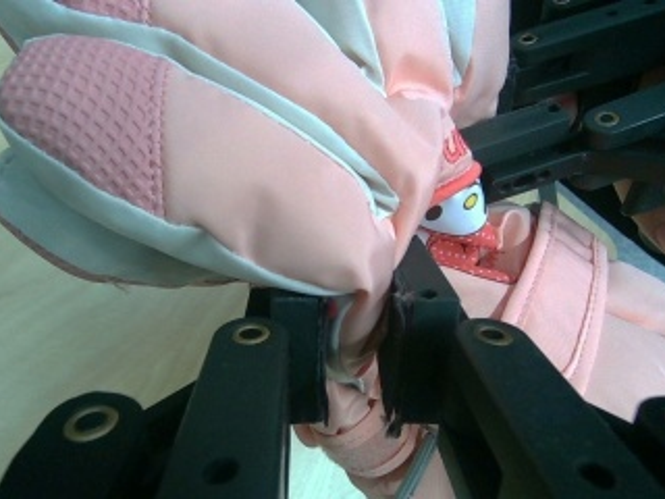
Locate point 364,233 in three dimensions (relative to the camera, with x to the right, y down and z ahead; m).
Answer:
(0.006, -0.003, 0.081)

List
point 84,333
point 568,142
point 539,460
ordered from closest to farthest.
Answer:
1. point 539,460
2. point 568,142
3. point 84,333

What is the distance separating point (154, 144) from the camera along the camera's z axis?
0.067m

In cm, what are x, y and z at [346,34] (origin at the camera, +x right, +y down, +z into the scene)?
(0.2, -3.9, 8.1)

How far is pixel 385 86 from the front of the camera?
0.087 metres

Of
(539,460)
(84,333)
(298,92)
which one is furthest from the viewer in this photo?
(84,333)

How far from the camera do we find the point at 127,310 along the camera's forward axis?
0.266 metres

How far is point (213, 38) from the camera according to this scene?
7.0 cm

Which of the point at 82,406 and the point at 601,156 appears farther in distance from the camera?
the point at 601,156

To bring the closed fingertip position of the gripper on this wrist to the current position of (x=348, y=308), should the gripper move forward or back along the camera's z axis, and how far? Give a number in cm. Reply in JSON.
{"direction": "back", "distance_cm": 2.5}

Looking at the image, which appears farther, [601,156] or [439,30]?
[601,156]

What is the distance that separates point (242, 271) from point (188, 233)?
0.012 m

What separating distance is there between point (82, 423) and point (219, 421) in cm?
1.9

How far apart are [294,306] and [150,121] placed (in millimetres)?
40

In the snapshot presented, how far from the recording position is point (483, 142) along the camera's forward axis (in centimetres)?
10.1

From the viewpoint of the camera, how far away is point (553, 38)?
0.140 metres

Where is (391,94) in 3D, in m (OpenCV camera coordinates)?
(0.011, -0.030, 0.088)

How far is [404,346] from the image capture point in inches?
3.16

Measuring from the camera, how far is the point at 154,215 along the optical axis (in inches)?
2.71

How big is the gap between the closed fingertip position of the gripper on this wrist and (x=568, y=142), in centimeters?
6.5

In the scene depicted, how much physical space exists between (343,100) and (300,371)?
0.049 m

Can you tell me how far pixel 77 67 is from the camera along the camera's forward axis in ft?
0.210

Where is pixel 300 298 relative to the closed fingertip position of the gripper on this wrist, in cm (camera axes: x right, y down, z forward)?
(-0.8, 0.1, -3.1)

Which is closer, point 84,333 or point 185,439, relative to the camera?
point 185,439

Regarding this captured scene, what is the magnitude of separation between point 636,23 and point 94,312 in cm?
28.0

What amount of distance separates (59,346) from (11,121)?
0.737 feet

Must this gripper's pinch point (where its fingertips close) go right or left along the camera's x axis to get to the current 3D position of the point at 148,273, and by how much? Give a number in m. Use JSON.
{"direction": "left", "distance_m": 0.035}
